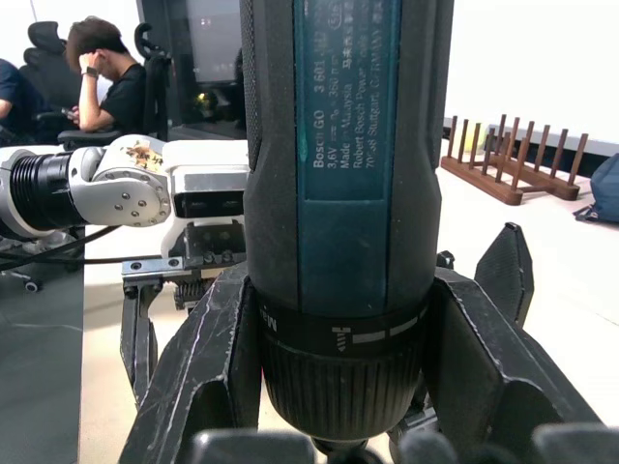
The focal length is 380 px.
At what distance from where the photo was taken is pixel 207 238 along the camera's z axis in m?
0.190

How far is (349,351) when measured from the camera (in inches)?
2.69

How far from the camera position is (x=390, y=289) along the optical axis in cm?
6.5

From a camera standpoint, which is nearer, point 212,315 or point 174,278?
point 212,315

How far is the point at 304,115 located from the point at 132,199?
0.229 metres

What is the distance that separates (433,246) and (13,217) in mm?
292

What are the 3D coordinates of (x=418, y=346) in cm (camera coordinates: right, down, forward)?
(2.2, 2.3, 7.7)

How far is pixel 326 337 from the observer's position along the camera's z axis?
0.222ft

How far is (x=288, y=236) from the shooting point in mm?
64

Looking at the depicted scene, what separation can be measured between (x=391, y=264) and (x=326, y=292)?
12 millimetres

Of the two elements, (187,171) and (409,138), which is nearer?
(409,138)

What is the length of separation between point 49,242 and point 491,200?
0.549 metres

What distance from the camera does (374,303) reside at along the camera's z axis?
0.214 feet

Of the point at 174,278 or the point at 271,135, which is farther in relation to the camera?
the point at 174,278

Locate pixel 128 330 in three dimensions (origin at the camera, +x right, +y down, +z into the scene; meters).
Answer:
(-0.082, 0.044, 0.169)

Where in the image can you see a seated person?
(111, 77)

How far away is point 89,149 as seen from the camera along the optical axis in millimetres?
263

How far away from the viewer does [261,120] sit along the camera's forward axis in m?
0.063
